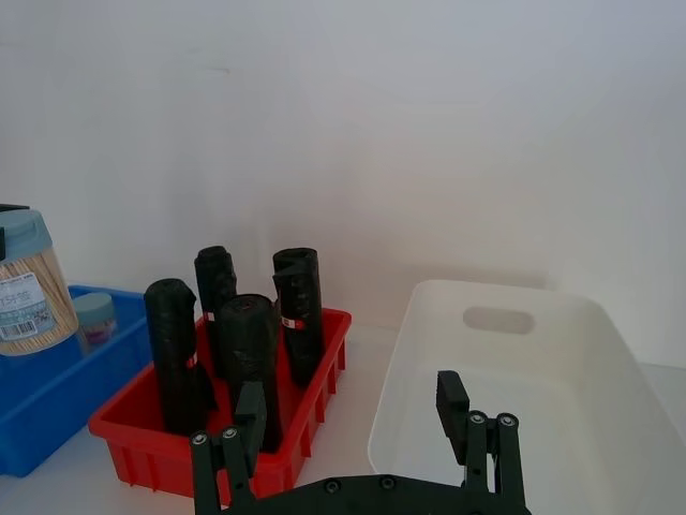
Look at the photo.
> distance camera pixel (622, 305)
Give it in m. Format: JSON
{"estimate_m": 0.513}
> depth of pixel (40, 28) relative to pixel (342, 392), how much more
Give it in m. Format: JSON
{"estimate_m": 0.109}
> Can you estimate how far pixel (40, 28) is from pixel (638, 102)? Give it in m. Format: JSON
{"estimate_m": 0.773}
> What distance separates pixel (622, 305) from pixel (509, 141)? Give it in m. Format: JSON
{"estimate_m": 0.246}
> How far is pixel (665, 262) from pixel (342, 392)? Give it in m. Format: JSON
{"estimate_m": 0.401}
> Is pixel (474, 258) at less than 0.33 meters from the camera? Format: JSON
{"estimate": false}
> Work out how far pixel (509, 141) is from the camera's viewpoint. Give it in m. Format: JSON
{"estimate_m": 0.484}
